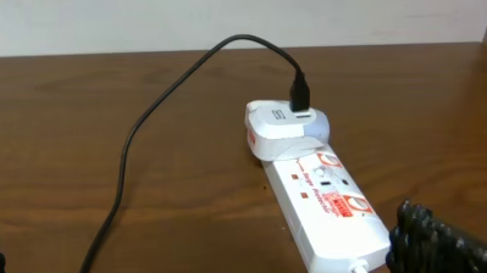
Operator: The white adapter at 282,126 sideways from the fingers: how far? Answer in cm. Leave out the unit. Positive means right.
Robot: 8.1
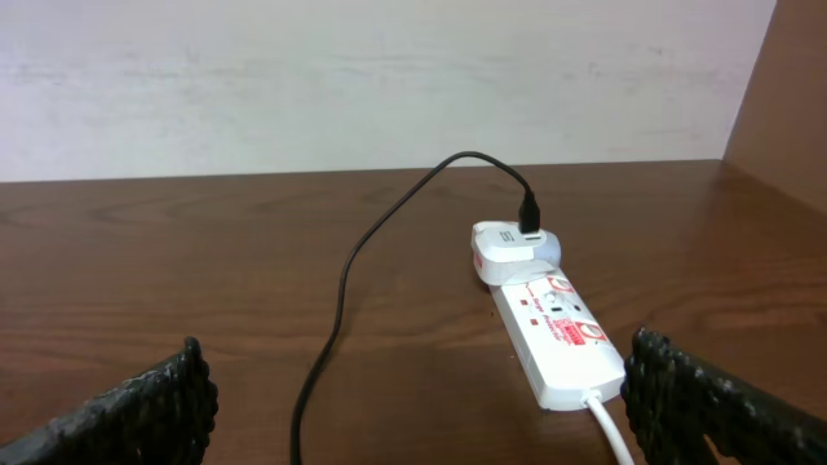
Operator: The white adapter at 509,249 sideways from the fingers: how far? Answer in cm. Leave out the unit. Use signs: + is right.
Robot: 8.0
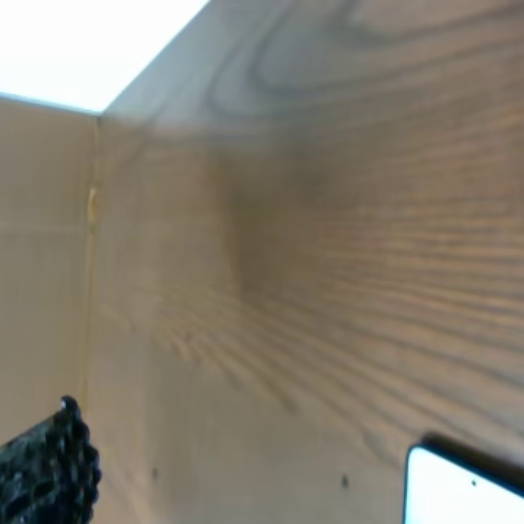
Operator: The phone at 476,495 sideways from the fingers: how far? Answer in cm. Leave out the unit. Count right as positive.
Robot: 6.8
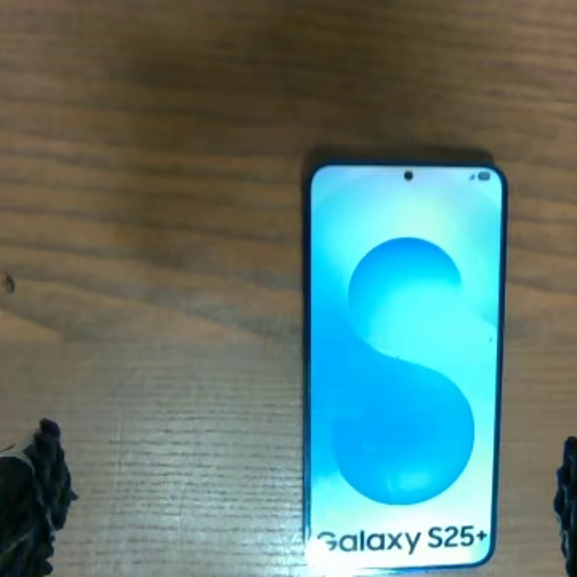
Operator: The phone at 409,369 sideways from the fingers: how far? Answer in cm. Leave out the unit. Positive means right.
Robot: 3.5
